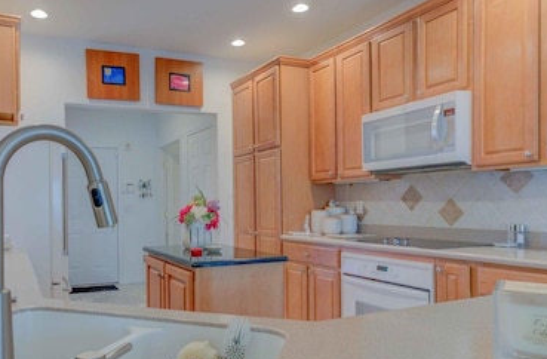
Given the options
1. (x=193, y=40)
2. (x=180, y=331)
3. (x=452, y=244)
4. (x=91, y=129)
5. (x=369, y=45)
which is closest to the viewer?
(x=180, y=331)

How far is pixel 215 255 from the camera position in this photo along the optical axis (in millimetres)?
2797

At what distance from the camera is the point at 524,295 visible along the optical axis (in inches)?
31.9

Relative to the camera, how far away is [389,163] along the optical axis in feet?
11.4

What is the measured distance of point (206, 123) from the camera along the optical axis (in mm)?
5607

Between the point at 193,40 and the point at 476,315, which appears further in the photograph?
the point at 193,40

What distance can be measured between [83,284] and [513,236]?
515cm

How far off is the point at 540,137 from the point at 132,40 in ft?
11.3

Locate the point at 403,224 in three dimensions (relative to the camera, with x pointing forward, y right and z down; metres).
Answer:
(3.90, 1.03, 0.38)

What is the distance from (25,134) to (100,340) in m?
0.70

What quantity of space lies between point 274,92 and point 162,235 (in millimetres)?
3244

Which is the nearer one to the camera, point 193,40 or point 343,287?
point 343,287

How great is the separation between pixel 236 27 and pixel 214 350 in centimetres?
368

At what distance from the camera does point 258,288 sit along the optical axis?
2.71 m

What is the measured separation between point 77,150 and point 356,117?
3407 millimetres

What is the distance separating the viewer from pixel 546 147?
2.66 metres

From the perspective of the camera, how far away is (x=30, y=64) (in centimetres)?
400

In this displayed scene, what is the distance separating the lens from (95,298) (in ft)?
17.4

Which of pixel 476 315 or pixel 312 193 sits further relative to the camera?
pixel 312 193

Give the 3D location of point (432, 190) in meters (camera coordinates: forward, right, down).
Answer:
(3.68, 1.17, 0.10)

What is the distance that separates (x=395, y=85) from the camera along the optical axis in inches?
141

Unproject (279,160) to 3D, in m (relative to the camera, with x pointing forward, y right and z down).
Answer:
(4.27, 0.03, -0.16)

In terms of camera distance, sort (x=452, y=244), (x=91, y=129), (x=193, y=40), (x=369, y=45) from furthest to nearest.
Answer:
(x=91, y=129)
(x=193, y=40)
(x=369, y=45)
(x=452, y=244)
